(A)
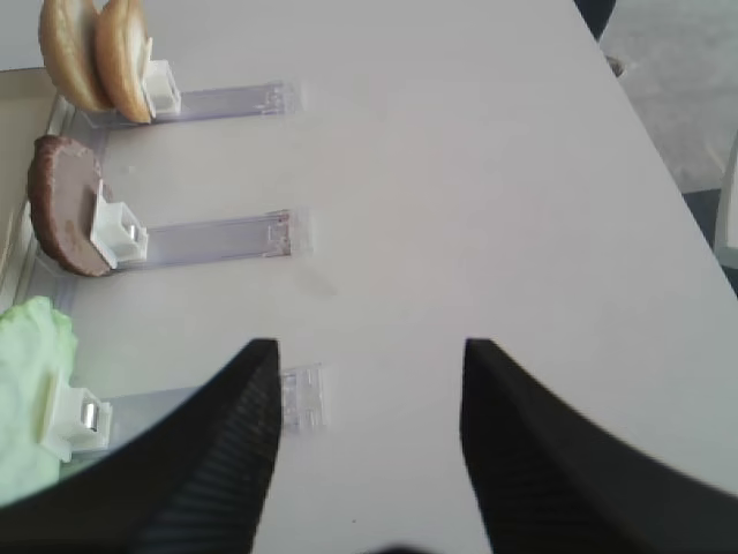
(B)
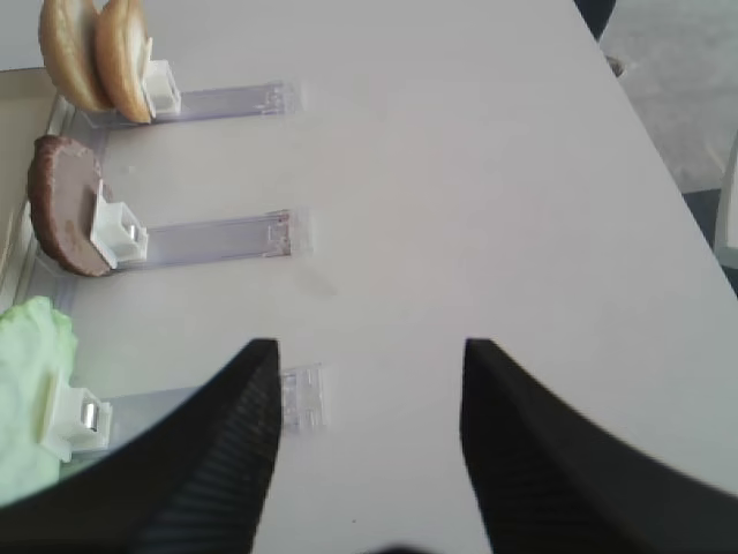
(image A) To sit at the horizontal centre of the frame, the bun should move right.
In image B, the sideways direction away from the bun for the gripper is right.
